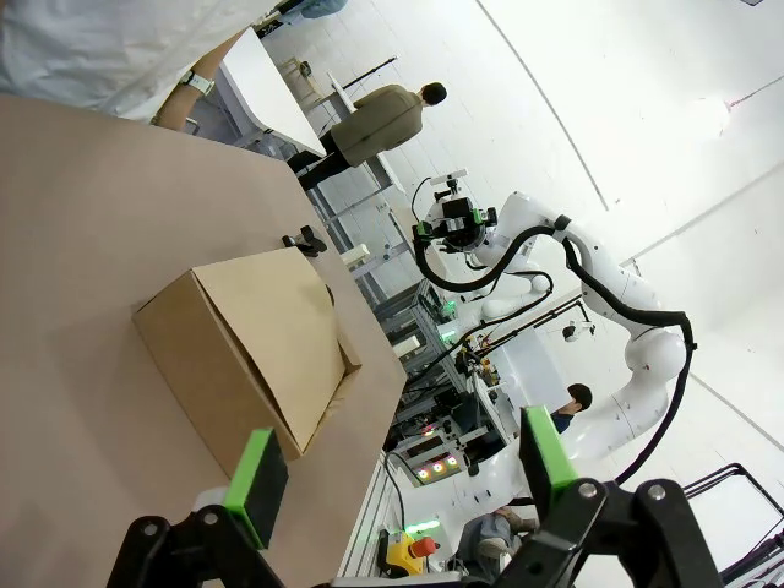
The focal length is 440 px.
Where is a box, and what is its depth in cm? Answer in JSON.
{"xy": [246, 342], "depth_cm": 35.7}
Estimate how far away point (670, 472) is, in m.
2.621
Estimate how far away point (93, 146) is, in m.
0.382
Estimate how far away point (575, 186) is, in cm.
383.0
